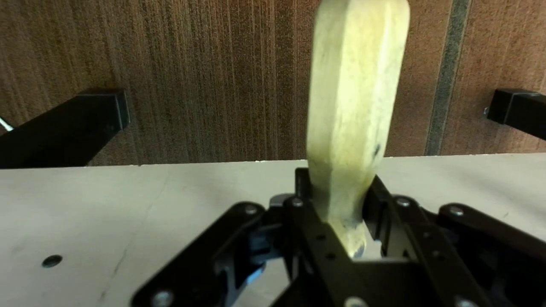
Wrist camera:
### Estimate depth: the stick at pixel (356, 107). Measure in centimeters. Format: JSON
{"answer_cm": 11.5}

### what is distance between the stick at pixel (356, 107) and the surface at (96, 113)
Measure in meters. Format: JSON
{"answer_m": 0.794}

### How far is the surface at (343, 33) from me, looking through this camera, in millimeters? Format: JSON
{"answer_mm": 106}

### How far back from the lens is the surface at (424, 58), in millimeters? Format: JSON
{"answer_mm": 1002}

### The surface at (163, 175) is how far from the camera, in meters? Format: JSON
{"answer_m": 0.379}

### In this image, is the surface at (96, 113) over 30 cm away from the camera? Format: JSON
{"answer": true}

